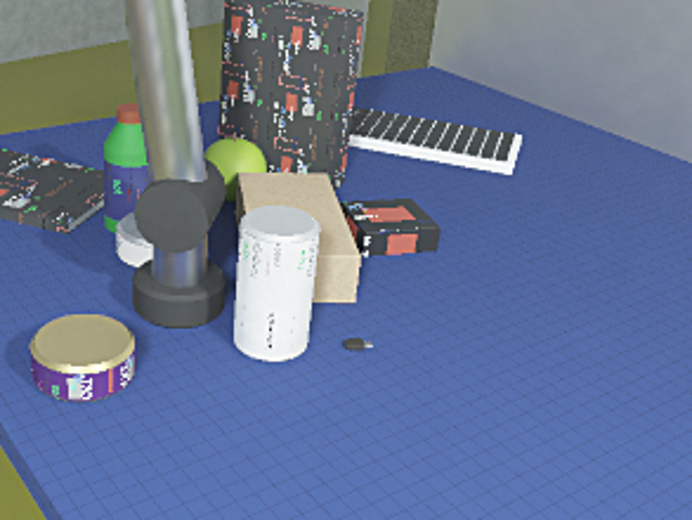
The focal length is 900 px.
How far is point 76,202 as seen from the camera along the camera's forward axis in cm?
99.0

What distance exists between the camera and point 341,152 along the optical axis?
110.0 centimetres

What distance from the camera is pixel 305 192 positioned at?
0.977 meters

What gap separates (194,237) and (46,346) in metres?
0.156

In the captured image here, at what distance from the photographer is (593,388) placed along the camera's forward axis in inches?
31.73

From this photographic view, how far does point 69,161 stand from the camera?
1117 mm

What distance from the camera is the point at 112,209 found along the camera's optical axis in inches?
37.33

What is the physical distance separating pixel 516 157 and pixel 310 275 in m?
0.578

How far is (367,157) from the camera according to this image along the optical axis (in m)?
1.232

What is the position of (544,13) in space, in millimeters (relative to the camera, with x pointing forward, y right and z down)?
(1457, 305, -385)

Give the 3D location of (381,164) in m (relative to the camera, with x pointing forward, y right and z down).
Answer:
(1.215, 0.045, -0.127)

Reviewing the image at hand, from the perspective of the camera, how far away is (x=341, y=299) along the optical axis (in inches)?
34.64

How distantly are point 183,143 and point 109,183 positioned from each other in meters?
0.223

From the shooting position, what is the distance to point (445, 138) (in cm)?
127.8

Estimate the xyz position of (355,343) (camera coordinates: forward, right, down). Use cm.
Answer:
(81.1, 0.7, 7.4)
